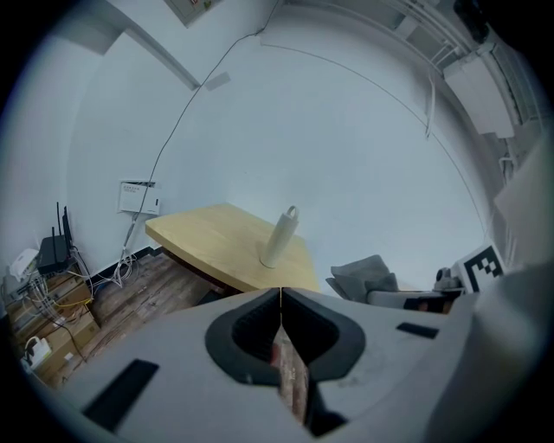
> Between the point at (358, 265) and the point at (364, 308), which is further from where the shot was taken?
point at (358, 265)
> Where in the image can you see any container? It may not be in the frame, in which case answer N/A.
(280, 237)
